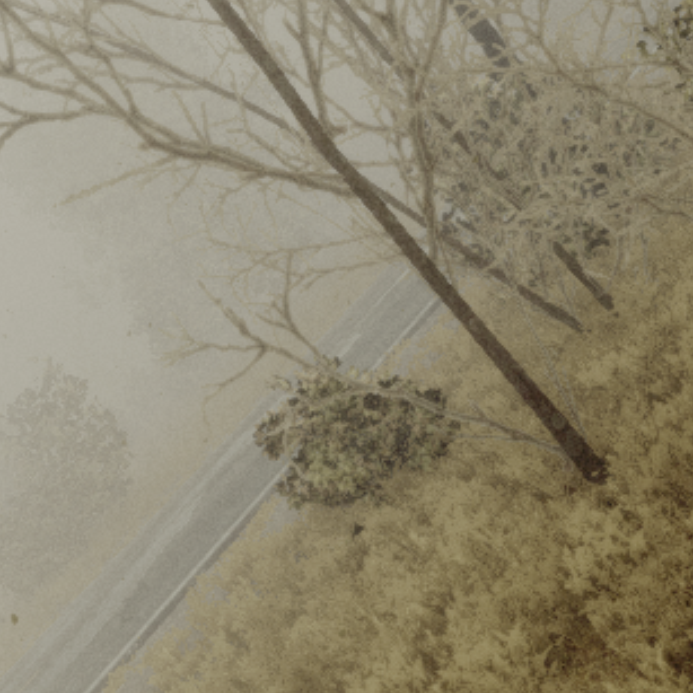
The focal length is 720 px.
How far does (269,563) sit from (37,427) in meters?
15.3

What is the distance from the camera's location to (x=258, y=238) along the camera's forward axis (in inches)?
1307

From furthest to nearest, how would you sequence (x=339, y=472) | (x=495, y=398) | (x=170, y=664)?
(x=170, y=664) > (x=495, y=398) > (x=339, y=472)

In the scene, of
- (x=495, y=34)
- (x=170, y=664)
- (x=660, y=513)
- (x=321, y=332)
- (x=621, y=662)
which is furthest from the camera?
(x=321, y=332)

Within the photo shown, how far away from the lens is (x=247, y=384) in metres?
23.7

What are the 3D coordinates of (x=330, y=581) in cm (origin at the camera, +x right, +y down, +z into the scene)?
(-24, 274, 843)

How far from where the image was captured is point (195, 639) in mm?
10342

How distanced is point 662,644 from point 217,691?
4777mm

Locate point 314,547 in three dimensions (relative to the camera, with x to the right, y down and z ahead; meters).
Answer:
(-0.49, 2.72, 9.73)

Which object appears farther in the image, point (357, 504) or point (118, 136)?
point (118, 136)

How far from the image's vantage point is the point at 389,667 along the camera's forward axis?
19.4 feet

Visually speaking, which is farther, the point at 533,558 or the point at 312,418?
the point at 312,418

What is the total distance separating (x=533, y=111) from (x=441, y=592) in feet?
15.3

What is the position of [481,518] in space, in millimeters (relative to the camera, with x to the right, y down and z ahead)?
(1183, 1601, 6984)

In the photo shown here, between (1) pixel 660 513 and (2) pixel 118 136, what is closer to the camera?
(1) pixel 660 513

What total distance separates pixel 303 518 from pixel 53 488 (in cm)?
1408

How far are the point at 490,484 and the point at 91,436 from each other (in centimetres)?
1721

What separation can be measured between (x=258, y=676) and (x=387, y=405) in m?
3.33

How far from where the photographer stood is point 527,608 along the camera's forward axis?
5.64m

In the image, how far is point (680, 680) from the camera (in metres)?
4.46

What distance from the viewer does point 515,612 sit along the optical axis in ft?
18.5

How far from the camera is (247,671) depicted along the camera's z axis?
749 cm

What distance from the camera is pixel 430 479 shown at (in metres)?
8.89
